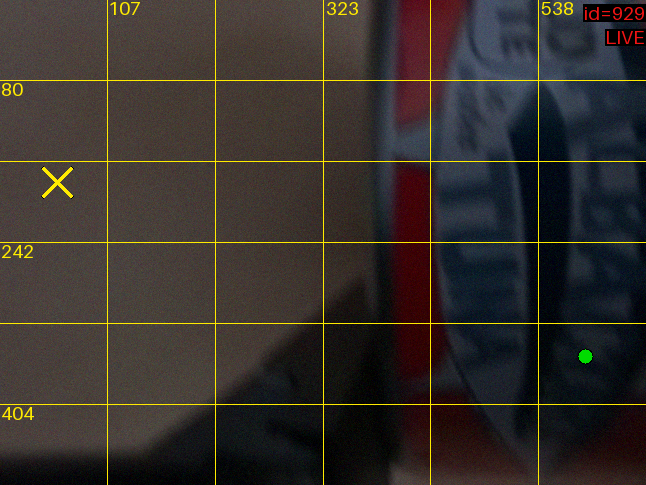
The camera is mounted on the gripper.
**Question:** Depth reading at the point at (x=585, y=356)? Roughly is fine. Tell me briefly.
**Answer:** That's 0.07 m.

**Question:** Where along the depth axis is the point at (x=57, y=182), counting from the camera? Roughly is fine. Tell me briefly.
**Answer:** Roughly 0.12 m.

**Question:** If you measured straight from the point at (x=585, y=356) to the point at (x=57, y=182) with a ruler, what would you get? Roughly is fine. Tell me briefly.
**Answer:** Looks like 0.09 m.

